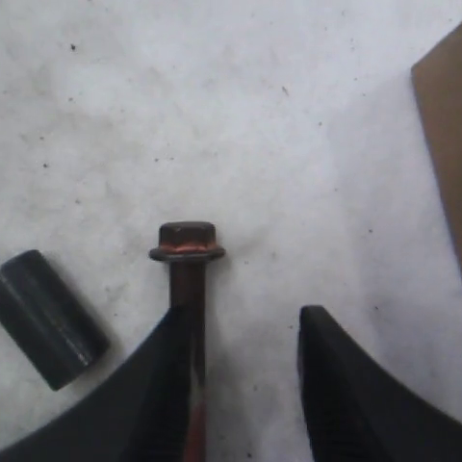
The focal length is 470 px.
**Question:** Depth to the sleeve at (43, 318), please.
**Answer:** 11.8 cm

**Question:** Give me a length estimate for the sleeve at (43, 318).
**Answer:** 3.4 cm

